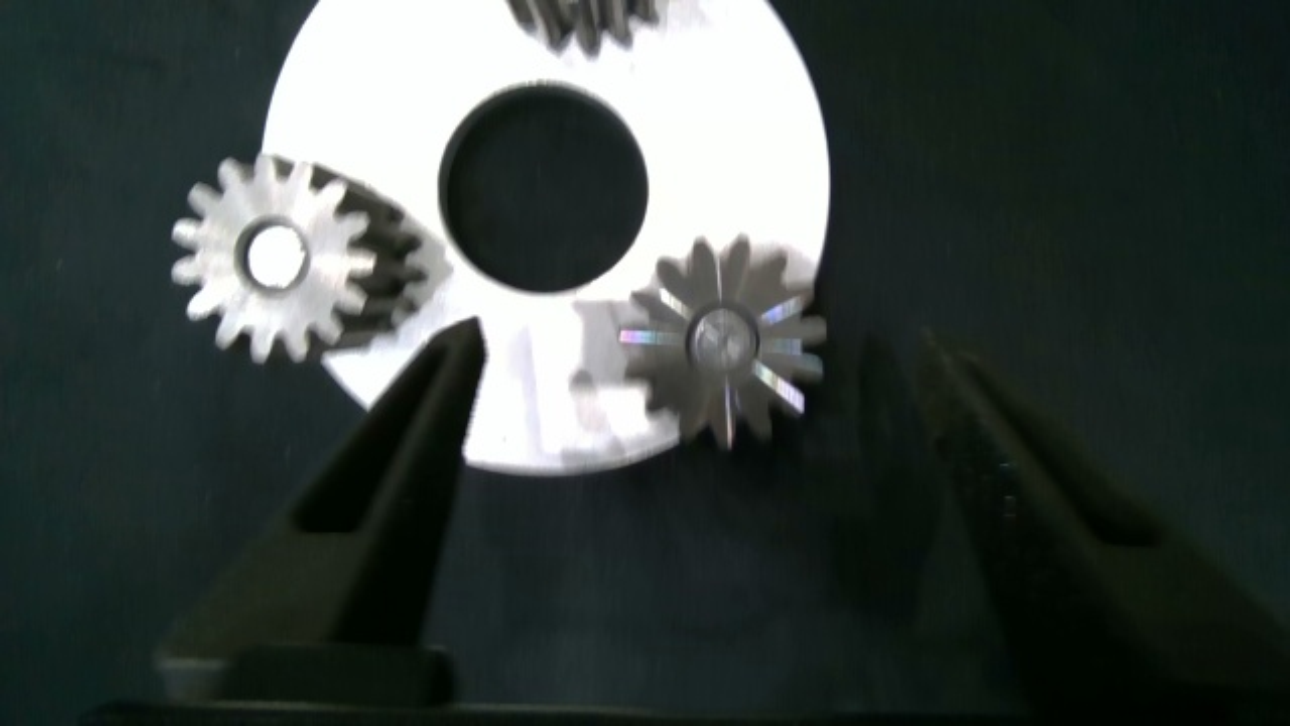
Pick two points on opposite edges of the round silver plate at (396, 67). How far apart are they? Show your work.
Physical size ≈ 10.5 cm
Opposite edges: (546, 47), (546, 472)
Apparent size = 472 - 47 = 425 px
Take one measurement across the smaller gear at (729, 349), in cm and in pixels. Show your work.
Physical size ≈ 3.7 cm
Opposite edges: (663, 260), (771, 404)
Apparent size = √((771 - 663)² + (404 - 260)²) = 180 px
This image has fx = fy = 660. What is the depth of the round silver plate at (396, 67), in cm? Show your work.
Depth = focal length · physical size / apparent size = 660 · 10.5 / 425 = 16.3 cm
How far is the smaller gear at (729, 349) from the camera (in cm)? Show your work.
Depth = focal length · physical size / apparent size = 660 · 3.7 / 180 = 13.6 cm
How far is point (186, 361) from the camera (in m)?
0.171
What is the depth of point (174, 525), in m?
0.174
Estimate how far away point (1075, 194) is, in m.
0.165
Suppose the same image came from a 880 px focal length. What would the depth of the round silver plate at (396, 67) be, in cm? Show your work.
Depth = focal length · physical size / apparent size = 880 · 10.5 / 425 = 21.7 cm
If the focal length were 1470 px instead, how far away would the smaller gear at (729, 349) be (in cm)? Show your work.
Depth = focal length · physical size / apparent size = 1470 · 3.7 / 180 = 30.2 cm
